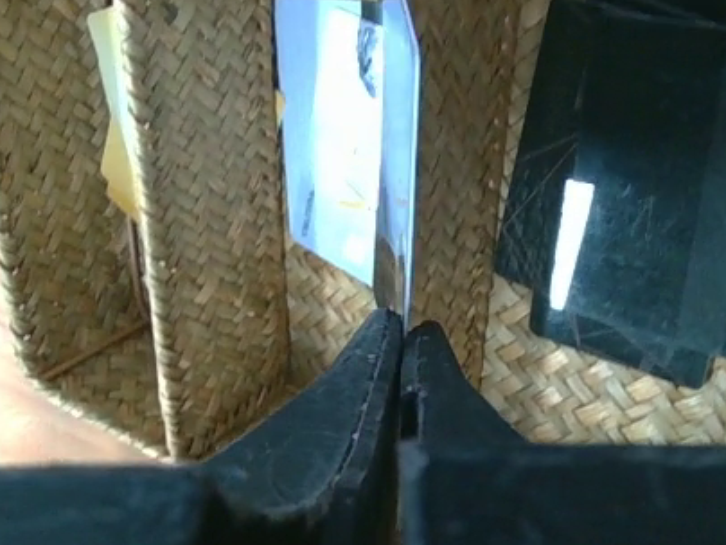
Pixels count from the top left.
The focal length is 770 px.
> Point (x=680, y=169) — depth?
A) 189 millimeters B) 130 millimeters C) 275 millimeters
A) 189 millimeters
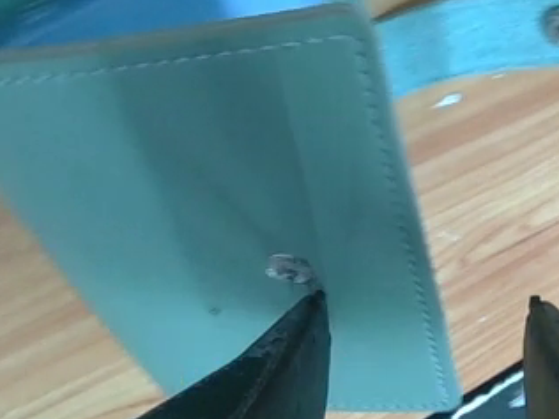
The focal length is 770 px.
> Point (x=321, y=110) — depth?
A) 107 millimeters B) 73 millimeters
A) 107 millimeters
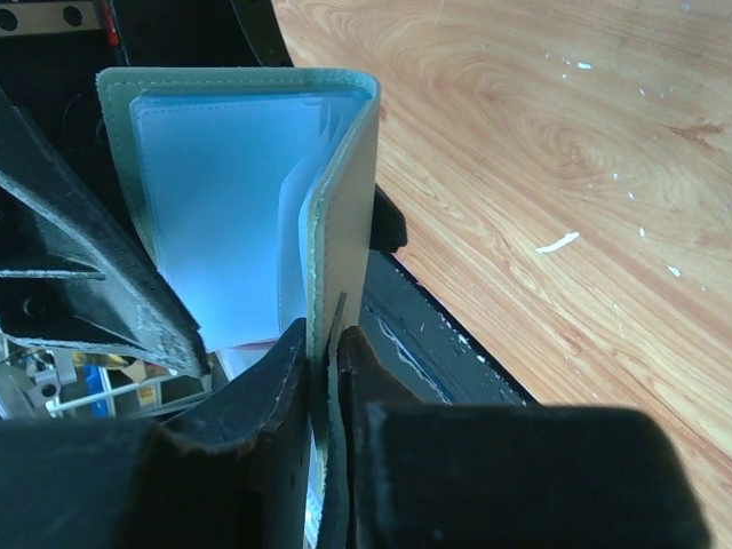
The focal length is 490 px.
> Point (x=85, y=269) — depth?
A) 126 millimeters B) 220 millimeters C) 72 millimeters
A) 126 millimeters
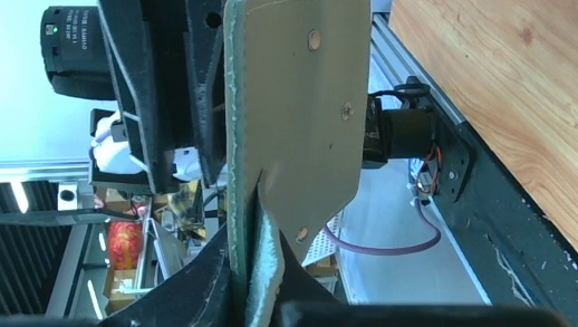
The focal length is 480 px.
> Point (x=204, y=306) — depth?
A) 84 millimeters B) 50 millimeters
A) 84 millimeters
